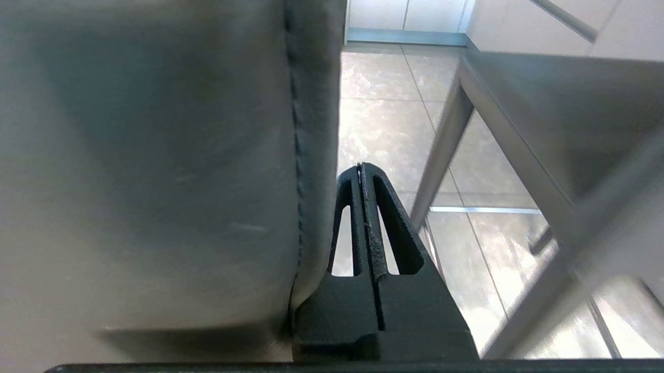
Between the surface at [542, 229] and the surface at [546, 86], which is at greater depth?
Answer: The surface at [542, 229]
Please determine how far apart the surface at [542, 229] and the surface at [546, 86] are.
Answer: 73.5 centimetres
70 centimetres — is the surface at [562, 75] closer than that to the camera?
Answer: Yes
